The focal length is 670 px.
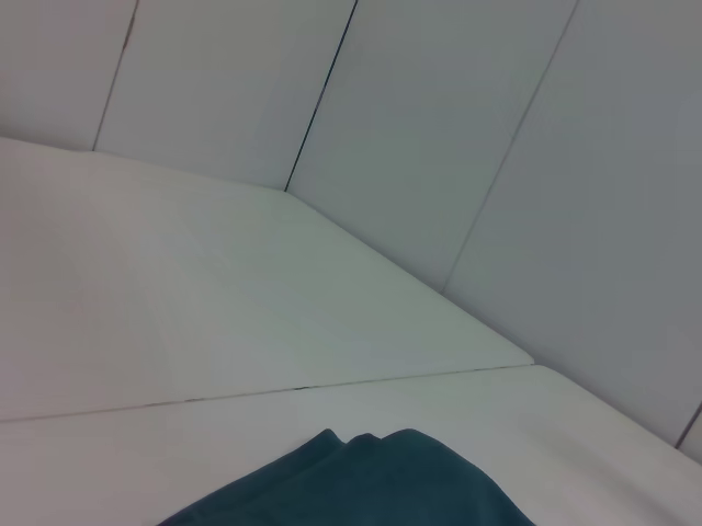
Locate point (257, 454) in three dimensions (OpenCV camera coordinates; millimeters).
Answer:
(-59, 127, 456)

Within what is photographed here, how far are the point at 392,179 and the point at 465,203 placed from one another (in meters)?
0.151

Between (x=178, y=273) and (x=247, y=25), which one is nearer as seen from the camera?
(x=178, y=273)

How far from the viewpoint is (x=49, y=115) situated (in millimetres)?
924

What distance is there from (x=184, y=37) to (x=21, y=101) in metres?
0.252

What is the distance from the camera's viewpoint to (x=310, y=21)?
1141 millimetres

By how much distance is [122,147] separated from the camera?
1.018 meters

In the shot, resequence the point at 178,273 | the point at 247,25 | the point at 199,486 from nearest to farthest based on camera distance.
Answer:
the point at 199,486
the point at 178,273
the point at 247,25

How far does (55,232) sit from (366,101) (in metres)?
0.654

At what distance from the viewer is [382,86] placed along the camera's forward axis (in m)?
1.154

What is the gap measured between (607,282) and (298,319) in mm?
438

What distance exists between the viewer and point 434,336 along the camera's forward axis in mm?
842

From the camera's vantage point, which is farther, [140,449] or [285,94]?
[285,94]

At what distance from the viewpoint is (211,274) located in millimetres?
732

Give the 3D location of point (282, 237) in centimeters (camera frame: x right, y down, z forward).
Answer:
(-9.2, -4.5, 99.2)

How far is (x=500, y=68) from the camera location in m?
1.013

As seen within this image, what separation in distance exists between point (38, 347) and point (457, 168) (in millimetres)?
734

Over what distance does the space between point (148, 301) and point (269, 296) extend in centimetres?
16.5

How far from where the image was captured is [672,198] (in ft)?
2.781

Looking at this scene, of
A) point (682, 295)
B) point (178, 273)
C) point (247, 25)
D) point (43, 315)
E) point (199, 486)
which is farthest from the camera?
point (247, 25)

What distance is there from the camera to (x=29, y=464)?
364 millimetres

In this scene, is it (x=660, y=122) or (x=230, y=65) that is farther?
(x=230, y=65)

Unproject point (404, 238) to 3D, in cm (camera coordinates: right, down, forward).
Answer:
(10.0, -4.9, 111.3)
